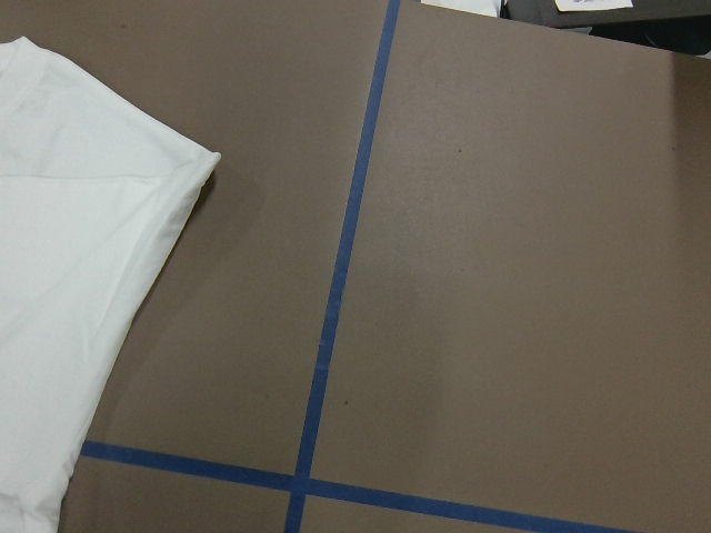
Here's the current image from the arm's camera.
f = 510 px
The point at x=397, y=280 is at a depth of 15.0 in.
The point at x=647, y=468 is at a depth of 14.0 in.
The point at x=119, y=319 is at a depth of 13.7 in.
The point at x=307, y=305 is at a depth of 14.6 in.
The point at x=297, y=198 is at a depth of 15.5 in.
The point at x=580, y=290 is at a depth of 15.3 in.
